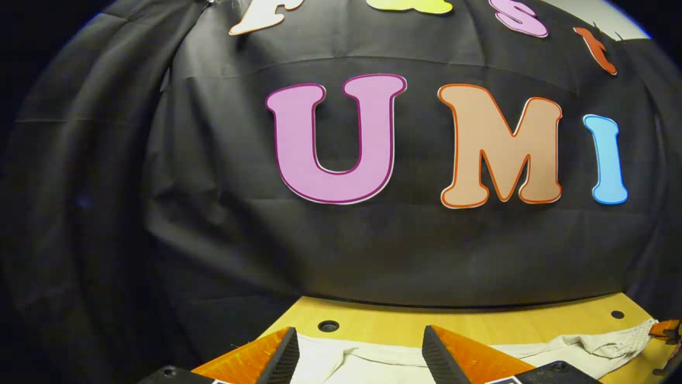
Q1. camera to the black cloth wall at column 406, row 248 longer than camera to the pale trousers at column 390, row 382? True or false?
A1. true

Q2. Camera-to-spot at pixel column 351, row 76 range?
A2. about 19.1 inches

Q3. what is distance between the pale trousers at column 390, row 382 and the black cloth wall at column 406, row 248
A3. about 12.4 inches

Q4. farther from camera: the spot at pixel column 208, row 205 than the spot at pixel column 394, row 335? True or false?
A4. true

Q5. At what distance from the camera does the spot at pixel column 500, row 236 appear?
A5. about 17.5 inches

